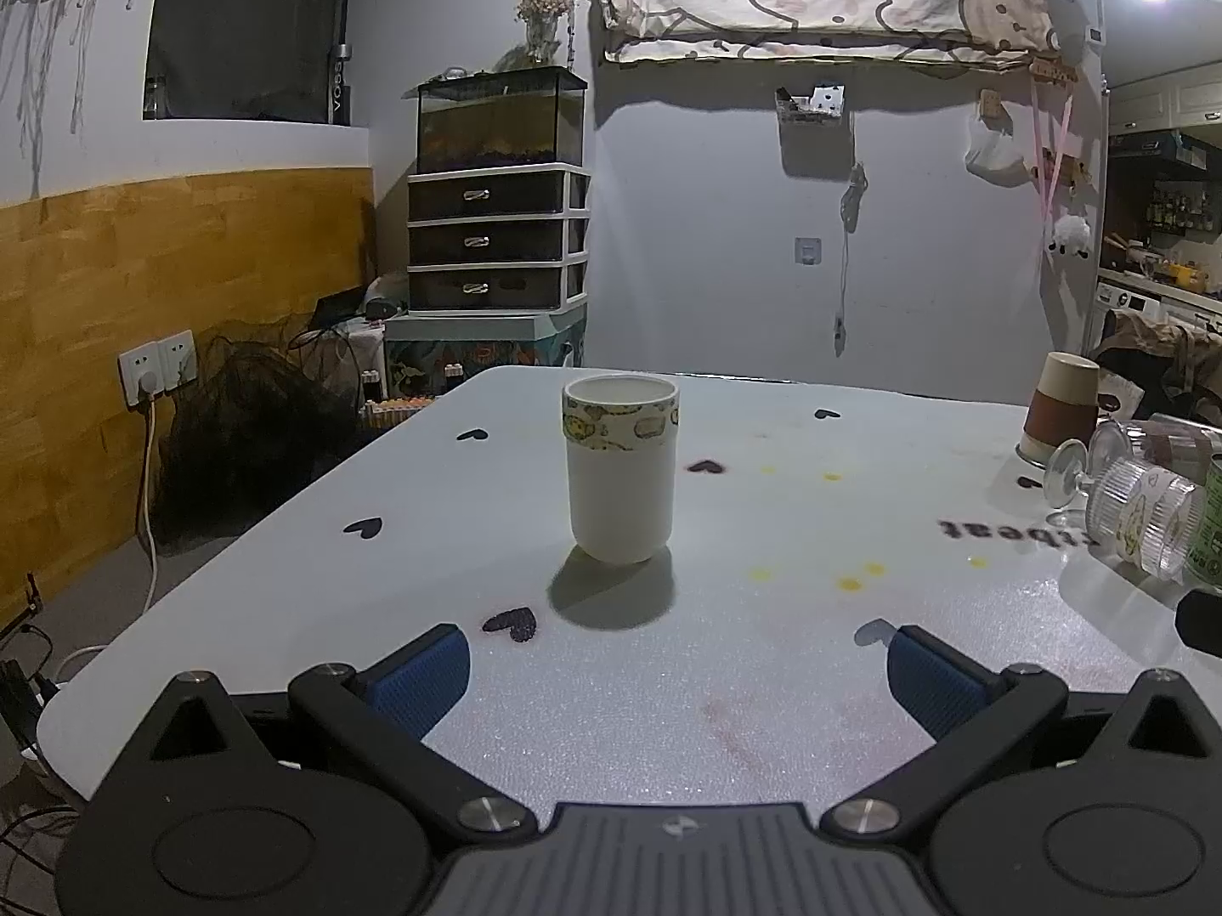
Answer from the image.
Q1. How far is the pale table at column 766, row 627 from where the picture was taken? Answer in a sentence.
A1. Its depth is about 314mm.

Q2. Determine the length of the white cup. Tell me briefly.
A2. Roughly 110mm.

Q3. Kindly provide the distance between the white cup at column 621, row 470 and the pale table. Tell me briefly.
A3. Looks like 109mm.

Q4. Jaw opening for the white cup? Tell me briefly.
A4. Looks like 59mm.

